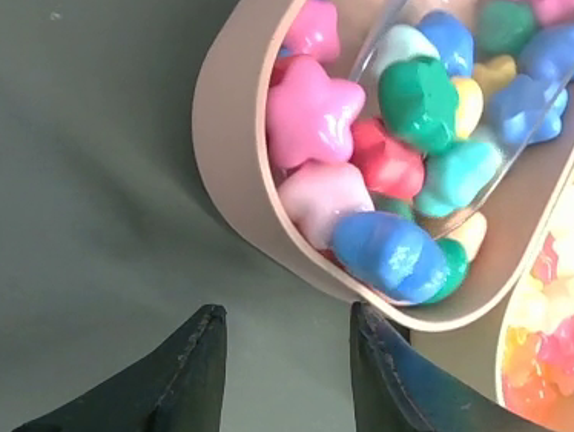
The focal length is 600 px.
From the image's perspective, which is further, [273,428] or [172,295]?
[273,428]

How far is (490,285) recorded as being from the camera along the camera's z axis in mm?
169

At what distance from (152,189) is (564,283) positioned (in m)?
0.154

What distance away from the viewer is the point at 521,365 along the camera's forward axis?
0.217m

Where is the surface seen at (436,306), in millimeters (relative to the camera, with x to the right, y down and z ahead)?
(41, 25, 164)

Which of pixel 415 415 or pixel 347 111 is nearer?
pixel 415 415

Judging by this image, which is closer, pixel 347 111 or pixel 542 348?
pixel 347 111

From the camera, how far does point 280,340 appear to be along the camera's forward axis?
0.588ft

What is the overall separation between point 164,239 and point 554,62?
4.77 inches

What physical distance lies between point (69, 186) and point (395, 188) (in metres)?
0.081

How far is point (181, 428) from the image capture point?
8.6 cm

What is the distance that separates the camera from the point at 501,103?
17.4 centimetres

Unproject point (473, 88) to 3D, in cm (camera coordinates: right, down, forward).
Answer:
(5.1, -3.5, 16.5)

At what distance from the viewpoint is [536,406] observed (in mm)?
222

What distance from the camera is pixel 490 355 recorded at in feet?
0.575

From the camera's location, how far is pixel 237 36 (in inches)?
5.01

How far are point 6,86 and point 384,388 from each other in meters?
0.104

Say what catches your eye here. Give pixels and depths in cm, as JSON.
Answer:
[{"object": "pink tray", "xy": [226, 134], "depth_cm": 12.7}]
